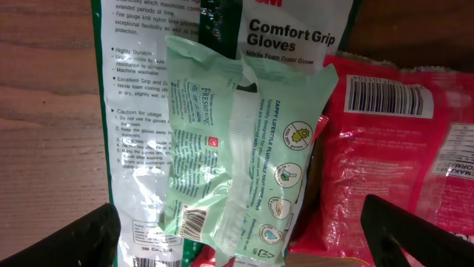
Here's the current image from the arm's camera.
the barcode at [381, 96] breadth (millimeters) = 18
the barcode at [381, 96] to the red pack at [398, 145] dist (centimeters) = 3
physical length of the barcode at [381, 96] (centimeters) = 4
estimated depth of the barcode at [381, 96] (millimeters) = 127
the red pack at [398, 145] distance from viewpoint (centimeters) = 13
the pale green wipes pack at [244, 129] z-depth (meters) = 0.11
